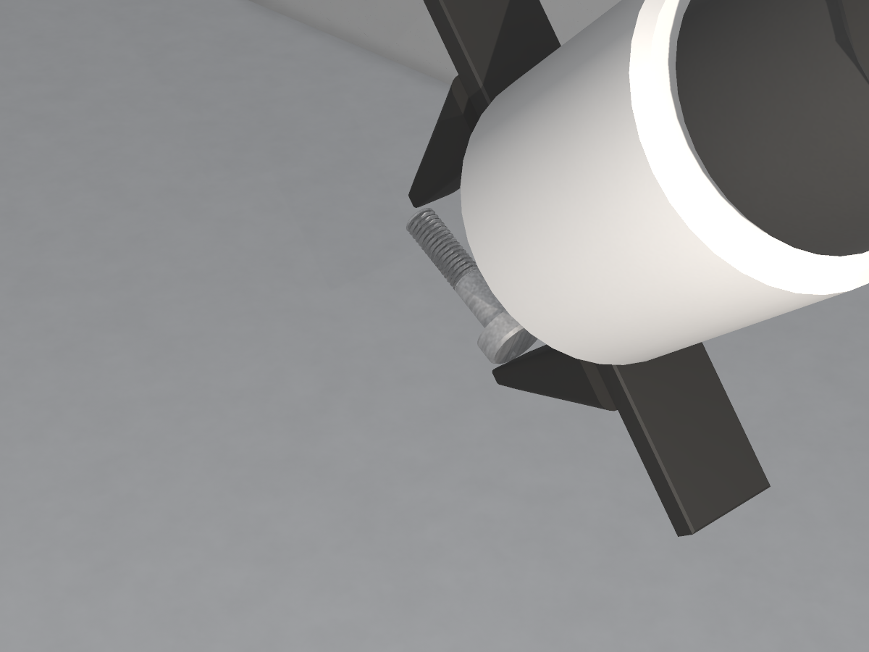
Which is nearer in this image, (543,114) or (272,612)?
(543,114)

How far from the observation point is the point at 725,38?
0.21 metres

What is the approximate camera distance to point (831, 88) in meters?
0.19

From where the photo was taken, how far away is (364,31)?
11.341 feet

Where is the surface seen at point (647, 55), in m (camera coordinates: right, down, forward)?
(0.032, -0.041, 0.224)

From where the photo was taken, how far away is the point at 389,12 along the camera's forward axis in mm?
3371

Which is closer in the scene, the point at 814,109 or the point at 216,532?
the point at 814,109

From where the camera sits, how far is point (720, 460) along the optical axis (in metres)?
0.29

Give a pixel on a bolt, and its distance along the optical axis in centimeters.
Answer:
(471, 287), 33.4 centimeters

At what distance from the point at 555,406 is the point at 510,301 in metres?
2.12

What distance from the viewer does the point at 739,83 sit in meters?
0.21

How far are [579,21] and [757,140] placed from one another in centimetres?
286.0

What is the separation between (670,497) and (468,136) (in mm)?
81

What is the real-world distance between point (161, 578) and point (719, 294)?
6.233ft

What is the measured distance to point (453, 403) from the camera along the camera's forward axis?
2.38 meters

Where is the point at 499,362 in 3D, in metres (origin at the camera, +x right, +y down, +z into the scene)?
(0.015, 0.008, 0.333)

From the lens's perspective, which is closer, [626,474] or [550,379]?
[550,379]

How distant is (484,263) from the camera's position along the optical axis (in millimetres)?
271
